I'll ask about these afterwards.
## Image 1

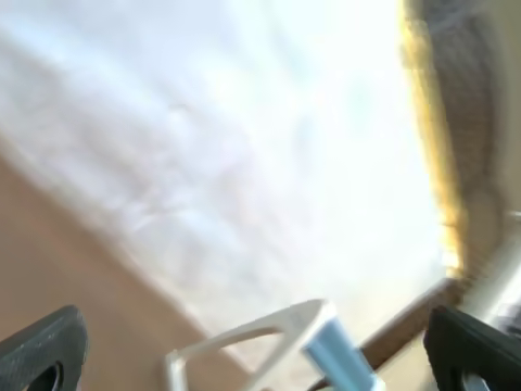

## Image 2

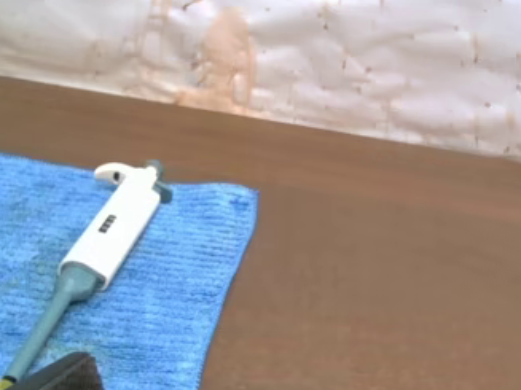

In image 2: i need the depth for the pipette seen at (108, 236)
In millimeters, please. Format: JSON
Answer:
{"answer_mm": 359}
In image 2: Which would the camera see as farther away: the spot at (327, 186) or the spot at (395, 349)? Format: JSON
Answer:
{"answer": "spot at (327, 186)"}
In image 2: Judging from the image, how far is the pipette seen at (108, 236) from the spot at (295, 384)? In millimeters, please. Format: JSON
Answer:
{"answer_mm": 156}
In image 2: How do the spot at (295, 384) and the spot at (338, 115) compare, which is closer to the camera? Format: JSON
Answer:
{"answer": "spot at (295, 384)"}
